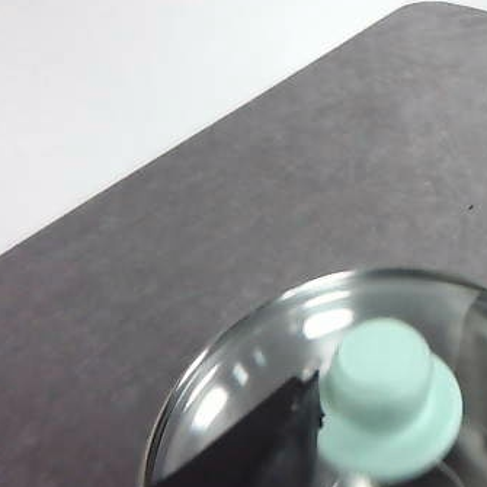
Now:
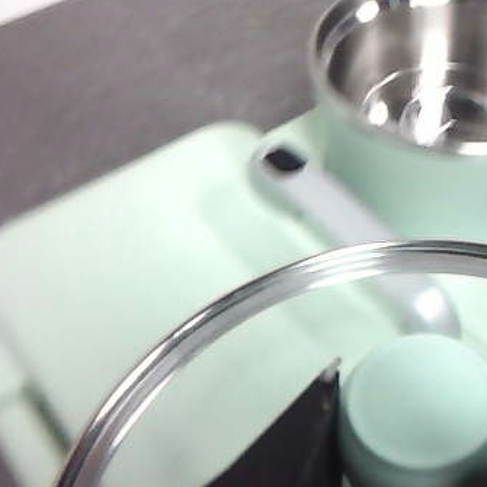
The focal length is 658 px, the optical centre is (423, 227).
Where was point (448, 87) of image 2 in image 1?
hidden
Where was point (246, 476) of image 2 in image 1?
on the gripper
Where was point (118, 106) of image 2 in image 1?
out of view
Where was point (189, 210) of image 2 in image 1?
out of view
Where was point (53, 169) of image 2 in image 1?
out of view
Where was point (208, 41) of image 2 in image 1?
[33, 388]
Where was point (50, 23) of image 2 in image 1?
out of view
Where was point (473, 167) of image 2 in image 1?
out of view
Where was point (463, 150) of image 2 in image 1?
out of view
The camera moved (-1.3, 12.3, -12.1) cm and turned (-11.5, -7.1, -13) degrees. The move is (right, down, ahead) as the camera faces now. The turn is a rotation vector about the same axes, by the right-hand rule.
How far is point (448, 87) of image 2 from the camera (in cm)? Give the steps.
Same point in image 1: hidden, so can't triangulate
Estimated depth ≈ 42.9 cm
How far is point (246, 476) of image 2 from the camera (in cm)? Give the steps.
Same point in image 1: it moves with the camera, so can't triangulate
Estimated depth ≈ 8.4 cm
